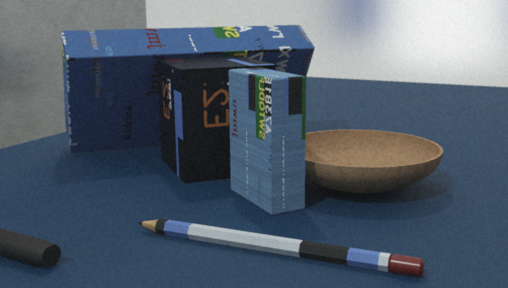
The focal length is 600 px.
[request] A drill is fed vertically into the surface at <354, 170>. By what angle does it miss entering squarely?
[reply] 84 deg.
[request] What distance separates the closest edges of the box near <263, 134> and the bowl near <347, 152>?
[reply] 0.5 centimetres.
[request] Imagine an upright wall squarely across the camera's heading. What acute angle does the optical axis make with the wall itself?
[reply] 77 deg.
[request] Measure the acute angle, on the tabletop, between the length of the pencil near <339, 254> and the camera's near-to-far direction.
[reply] 66 deg.
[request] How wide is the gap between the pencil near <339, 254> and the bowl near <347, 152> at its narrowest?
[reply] 6.1 centimetres.
